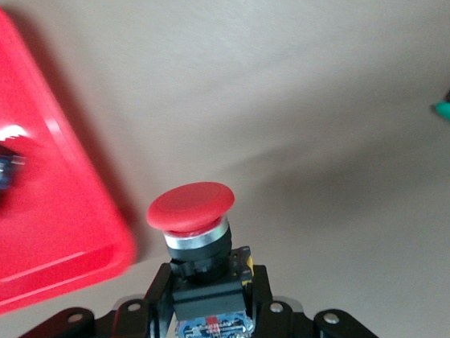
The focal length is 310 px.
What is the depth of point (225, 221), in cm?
13.6
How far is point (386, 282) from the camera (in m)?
0.289
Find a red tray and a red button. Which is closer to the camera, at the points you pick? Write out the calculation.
Red tray: at (57, 238), depth ≈ 31.9 cm
Red button: at (190, 208), depth ≈ 13.2 cm
Compare the depths: 13.2 < 31.9
Closer: red button
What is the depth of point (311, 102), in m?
0.251
